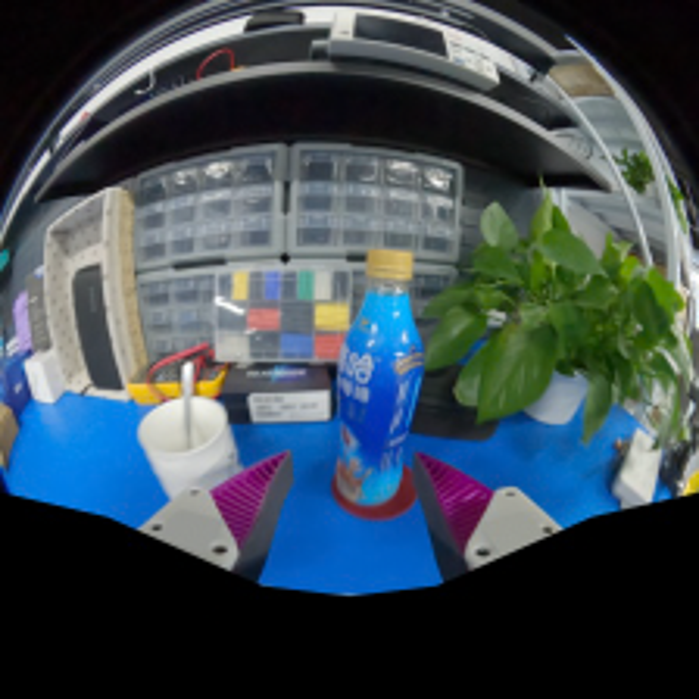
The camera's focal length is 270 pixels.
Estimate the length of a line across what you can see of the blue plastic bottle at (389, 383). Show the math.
True span ≈ 5.6 cm
Endpoints: (338, 382), (419, 384)
Span in the image = √((419 − 338)² + (384 − 382)²) = 81 px
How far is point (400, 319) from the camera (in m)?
0.171
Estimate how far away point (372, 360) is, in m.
0.168
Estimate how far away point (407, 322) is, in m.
0.173
